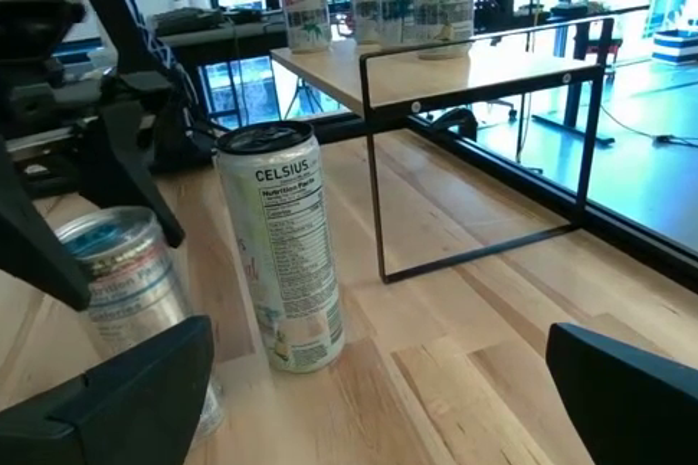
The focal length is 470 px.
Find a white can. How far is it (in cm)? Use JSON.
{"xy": [304, 42], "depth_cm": 58.8}
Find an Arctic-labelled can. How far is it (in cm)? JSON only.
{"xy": [269, 160], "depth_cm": 23.7}
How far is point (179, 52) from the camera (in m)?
1.010
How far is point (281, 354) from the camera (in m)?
0.308
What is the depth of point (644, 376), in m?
0.081
